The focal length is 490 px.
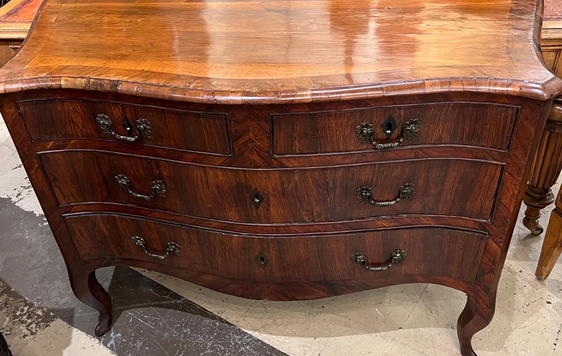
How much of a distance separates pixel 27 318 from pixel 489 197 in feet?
5.04

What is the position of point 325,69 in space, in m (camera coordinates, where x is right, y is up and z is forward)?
(0.09, 0.22, 1.00)

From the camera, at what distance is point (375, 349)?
1.56 meters

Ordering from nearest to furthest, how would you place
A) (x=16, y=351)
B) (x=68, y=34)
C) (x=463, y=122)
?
(x=463, y=122)
(x=68, y=34)
(x=16, y=351)

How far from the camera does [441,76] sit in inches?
37.2

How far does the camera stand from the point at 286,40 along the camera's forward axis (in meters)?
1.12

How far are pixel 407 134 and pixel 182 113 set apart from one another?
1.55 ft

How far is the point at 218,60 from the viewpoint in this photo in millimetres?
1063

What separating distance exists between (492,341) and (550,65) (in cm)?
85

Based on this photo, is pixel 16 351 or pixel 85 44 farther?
pixel 16 351

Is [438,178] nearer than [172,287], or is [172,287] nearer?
[438,178]

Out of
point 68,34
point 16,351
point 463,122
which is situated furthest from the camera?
point 16,351

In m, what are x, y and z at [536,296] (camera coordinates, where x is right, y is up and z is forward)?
(0.87, -0.40, 1.69)

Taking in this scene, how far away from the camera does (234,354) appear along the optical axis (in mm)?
1565

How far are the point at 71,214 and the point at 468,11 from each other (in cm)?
112

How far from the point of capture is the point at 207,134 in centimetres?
106

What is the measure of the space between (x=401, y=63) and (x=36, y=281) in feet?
5.09

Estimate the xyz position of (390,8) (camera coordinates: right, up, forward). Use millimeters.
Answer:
(272, 423, 1239)

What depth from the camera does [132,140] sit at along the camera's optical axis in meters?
1.10

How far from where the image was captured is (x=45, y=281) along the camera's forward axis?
1825mm

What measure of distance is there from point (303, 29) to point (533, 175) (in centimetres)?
108

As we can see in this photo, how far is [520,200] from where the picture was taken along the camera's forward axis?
44.5 inches
